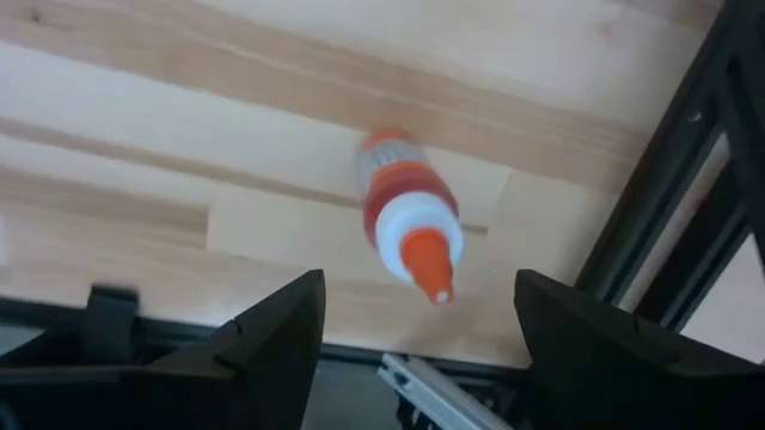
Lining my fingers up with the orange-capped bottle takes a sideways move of 0.3 cm left.
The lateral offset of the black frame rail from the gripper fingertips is 14.9 cm right.
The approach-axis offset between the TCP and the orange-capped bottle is 1.7 cm.
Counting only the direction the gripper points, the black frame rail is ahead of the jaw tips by 11.2 cm.
